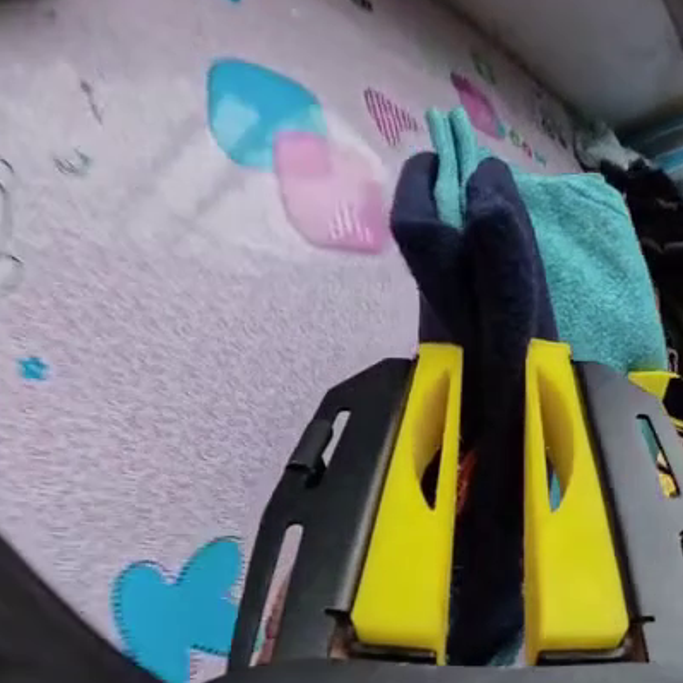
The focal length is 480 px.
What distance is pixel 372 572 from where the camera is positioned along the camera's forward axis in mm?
70

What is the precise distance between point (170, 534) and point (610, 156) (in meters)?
1.433

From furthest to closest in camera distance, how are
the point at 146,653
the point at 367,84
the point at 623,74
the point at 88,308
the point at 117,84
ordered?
1. the point at 623,74
2. the point at 367,84
3. the point at 117,84
4. the point at 88,308
5. the point at 146,653

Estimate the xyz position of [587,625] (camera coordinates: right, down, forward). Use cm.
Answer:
(3.3, 4.1, 5.5)

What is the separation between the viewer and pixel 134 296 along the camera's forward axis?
0.330 m

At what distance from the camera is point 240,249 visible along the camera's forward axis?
0.399 metres

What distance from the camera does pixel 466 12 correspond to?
0.944 metres

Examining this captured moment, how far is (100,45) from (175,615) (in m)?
0.440

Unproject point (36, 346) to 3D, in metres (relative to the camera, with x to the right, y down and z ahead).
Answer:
(-0.192, 0.002, 0.277)

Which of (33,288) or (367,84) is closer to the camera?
(33,288)

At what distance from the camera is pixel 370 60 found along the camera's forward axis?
2.056 feet

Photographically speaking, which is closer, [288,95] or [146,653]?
[146,653]

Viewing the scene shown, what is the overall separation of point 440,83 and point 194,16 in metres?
0.469

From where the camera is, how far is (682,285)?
38.17 inches

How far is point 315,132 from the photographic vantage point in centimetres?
50.5

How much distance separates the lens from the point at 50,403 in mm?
273

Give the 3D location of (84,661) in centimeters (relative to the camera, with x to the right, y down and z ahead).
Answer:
(-15.6, 17.3, 22.1)

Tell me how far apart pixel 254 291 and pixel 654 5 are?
50.00 inches

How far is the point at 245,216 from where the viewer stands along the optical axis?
1.353ft

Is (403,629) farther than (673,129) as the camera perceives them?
No

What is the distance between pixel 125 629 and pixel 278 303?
0.874 ft

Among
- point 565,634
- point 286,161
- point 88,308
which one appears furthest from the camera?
point 286,161

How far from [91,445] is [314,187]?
31.8 centimetres
